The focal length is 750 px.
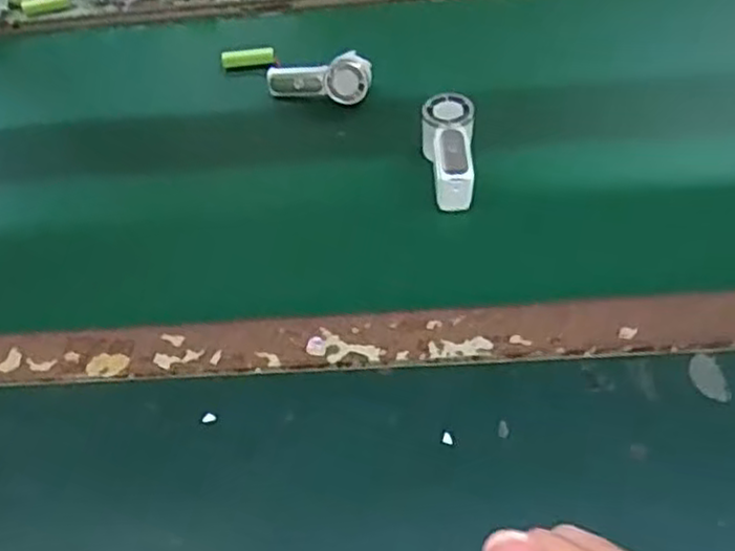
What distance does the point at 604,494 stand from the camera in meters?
0.438

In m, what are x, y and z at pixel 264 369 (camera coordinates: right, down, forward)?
(-0.069, 0.063, 0.498)

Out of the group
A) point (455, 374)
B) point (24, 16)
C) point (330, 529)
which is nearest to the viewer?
point (330, 529)

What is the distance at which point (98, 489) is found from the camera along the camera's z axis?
45.1cm

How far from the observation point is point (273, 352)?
50.3 cm

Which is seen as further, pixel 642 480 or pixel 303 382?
pixel 303 382

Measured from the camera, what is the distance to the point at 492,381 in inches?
18.95

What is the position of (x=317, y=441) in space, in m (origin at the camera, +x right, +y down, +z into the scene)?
(-0.031, 0.103, 0.465)

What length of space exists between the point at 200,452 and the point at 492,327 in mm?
206

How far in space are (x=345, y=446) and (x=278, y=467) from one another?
0.141 ft

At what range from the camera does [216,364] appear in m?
0.503

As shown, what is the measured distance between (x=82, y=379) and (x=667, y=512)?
0.376 meters

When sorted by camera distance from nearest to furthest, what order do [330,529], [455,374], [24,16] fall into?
[330,529] < [455,374] < [24,16]

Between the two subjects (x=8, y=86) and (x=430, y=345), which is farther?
(x=8, y=86)

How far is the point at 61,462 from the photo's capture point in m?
0.463

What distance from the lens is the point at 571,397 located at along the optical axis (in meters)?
0.472

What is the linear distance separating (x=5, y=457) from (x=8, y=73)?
50.7cm

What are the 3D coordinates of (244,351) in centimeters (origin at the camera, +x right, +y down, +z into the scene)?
(-8.3, 5.2, 50.5)

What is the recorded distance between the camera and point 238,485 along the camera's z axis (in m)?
0.449

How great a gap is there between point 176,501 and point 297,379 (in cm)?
10.7

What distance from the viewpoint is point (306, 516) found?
43.6 centimetres

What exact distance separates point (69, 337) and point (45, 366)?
25 millimetres

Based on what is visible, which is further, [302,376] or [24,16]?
[24,16]
